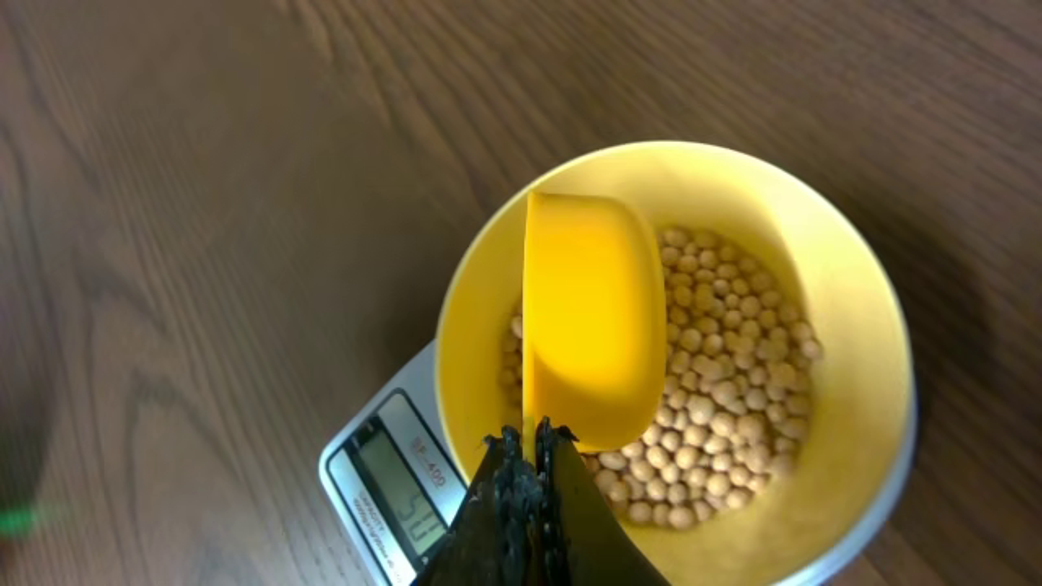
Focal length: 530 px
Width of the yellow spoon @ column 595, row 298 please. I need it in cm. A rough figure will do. 3 centimetres
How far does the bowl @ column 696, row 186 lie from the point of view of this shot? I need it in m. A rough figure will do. 0.15 metres
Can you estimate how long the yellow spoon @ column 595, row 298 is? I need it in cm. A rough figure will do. 5 centimetres
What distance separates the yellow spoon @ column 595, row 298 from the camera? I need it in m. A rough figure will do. 0.10 metres
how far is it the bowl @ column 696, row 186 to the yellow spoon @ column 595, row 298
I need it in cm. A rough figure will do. 7 centimetres
